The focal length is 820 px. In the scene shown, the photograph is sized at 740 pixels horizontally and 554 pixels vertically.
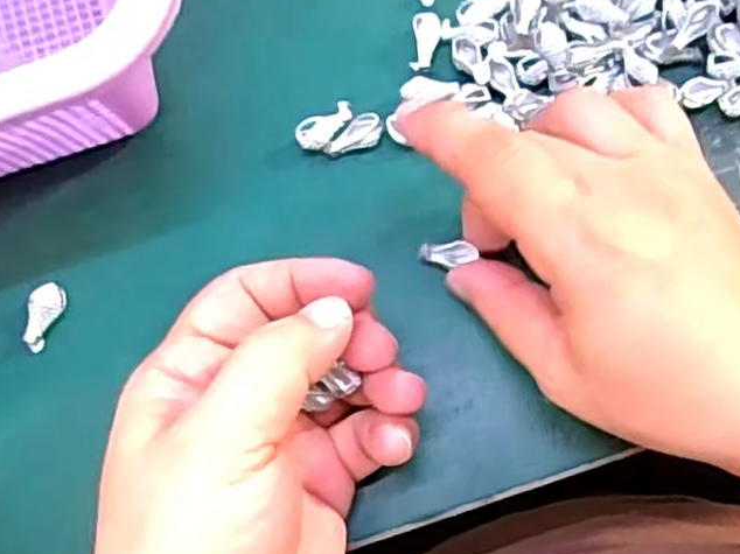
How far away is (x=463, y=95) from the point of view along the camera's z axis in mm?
289

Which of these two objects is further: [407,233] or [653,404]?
[407,233]

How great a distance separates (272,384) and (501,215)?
0.07 metres

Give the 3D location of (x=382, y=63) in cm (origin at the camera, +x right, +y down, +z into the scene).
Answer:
(0.5, -7.7, 30.2)

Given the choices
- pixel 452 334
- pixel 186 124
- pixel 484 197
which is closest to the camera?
pixel 484 197

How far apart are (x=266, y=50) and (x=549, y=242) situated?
15.2 cm

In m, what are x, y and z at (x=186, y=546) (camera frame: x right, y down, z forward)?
(-0.041, 0.061, 0.187)

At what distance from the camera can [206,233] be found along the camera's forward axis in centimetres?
29.1

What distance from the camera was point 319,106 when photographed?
29.9cm

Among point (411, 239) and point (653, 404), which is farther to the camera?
point (411, 239)

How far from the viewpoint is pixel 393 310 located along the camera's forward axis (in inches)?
10.95

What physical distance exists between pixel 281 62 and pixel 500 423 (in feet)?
0.50

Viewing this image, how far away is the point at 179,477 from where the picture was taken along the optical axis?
0.19 m

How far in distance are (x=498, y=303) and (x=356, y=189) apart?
72 millimetres

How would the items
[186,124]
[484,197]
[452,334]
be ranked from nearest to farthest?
[484,197] → [452,334] → [186,124]

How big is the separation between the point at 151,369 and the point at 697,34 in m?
0.21

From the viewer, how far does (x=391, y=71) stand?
299 millimetres

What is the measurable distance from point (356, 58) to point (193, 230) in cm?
8.5

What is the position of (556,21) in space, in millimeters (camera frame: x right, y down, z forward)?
(66, -90, 291)

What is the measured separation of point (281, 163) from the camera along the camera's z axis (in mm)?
293

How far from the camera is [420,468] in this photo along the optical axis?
26.1 cm

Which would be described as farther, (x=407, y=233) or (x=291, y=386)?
(x=407, y=233)

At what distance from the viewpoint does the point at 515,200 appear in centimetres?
20.9
